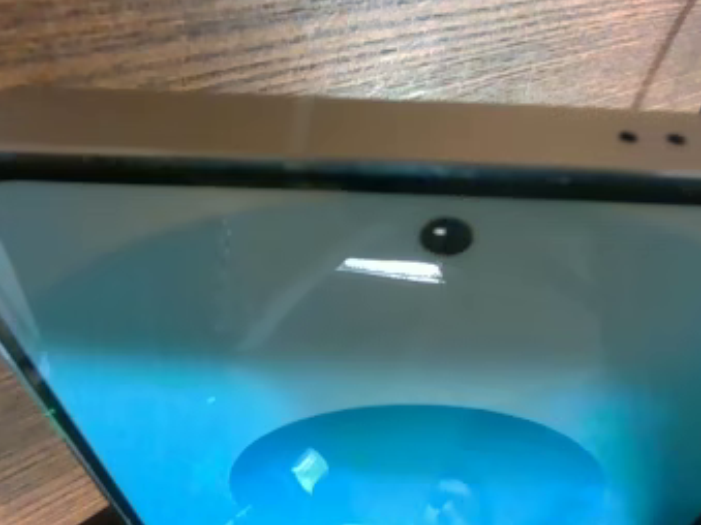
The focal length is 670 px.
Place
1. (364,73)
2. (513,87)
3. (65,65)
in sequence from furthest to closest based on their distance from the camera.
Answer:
(513,87)
(364,73)
(65,65)

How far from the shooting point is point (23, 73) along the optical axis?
77 millimetres

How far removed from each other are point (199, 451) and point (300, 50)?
5.8 cm

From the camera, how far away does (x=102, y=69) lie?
0.082 m

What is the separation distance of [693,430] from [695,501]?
14mm

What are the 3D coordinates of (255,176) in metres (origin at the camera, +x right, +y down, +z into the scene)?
(-0.006, -0.006, 0.048)

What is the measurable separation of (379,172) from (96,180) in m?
0.020

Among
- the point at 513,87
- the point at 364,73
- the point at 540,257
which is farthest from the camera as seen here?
the point at 513,87

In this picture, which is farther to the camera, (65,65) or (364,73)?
(364,73)

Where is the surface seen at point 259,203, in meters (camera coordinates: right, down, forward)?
(-0.006, -0.004, 0.049)

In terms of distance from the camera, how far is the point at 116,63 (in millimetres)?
83

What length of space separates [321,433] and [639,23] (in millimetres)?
134

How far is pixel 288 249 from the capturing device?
5.1cm

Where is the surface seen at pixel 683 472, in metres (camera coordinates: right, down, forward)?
(0.035, 0.022, 0.066)

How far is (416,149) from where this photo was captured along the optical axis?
48 millimetres

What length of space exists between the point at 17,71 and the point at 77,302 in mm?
34

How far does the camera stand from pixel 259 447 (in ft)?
0.224

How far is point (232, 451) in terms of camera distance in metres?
0.069

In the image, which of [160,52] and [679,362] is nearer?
[679,362]

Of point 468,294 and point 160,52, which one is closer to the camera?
point 468,294

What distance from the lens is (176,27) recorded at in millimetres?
85

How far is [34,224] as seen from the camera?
0.052 metres

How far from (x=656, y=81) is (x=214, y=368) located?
0.164 m
